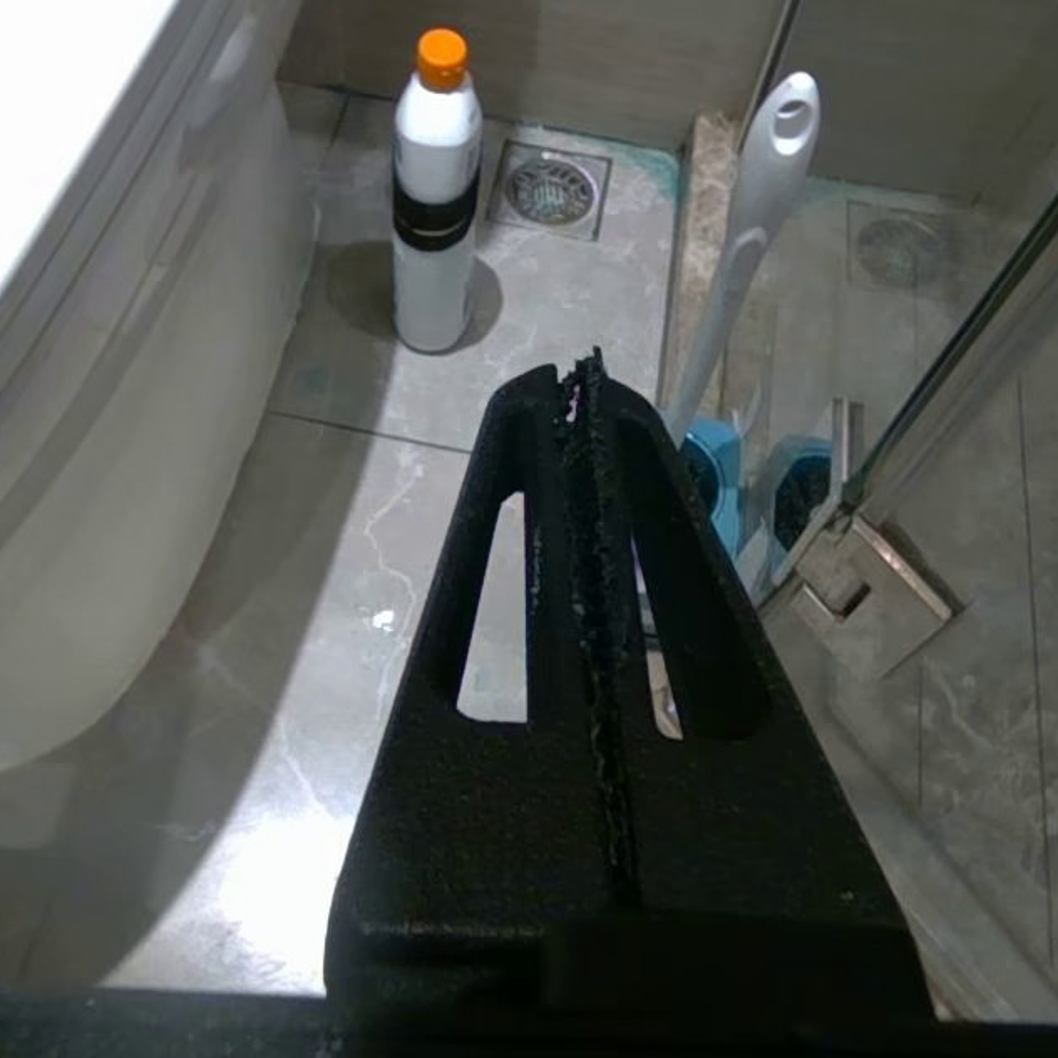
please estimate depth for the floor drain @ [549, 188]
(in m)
0.949 metres
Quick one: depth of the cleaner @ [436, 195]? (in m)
0.725 metres
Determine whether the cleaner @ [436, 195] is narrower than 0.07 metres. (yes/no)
yes
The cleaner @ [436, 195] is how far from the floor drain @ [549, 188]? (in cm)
25.1 centimetres
